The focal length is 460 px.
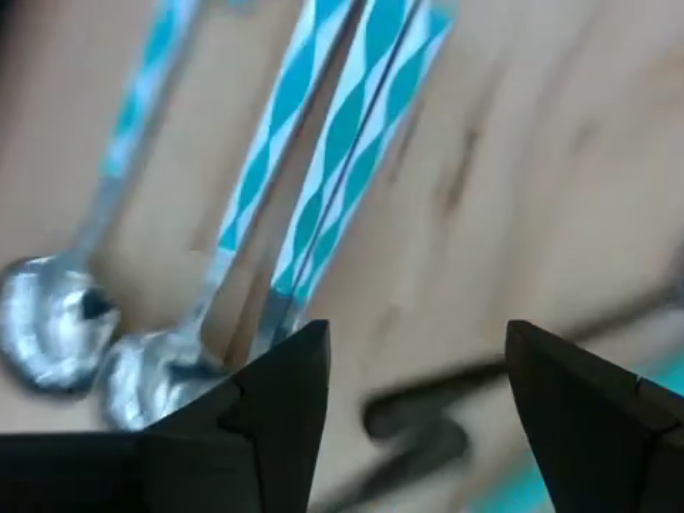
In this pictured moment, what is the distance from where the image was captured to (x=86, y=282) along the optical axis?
0.476 feet

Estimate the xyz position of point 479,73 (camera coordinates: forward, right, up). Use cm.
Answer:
(14.5, 4.4, 5.9)

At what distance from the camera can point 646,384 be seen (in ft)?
0.227

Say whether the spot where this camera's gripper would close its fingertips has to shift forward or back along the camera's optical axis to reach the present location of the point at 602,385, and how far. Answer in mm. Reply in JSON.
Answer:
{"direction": "back", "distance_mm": 40}

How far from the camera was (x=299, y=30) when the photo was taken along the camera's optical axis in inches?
5.42

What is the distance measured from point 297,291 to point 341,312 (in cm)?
1.6

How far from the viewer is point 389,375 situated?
15.1 cm

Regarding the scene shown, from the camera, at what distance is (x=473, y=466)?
0.152 meters

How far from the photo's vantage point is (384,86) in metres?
0.138

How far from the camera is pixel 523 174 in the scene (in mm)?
147

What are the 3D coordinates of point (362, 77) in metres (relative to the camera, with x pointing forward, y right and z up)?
(0.137, 0.006, 0.053)

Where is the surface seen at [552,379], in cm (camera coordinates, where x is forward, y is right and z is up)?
(8.0, 3.8, -2.2)

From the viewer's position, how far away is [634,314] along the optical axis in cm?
14.8

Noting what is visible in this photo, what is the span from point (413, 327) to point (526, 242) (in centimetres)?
4.6

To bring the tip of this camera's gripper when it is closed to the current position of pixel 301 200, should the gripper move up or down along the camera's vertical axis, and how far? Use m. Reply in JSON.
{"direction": "up", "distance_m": 0.037}

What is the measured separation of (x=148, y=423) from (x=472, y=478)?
10.6cm

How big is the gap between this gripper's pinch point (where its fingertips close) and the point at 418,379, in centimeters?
4.8

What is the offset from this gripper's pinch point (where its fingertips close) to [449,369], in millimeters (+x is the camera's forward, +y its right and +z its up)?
(42, 17, -17)

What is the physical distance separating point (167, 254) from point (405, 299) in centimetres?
7.7

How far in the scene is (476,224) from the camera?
0.148 m

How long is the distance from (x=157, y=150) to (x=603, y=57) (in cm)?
14.6

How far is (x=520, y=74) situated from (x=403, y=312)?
3.38 inches
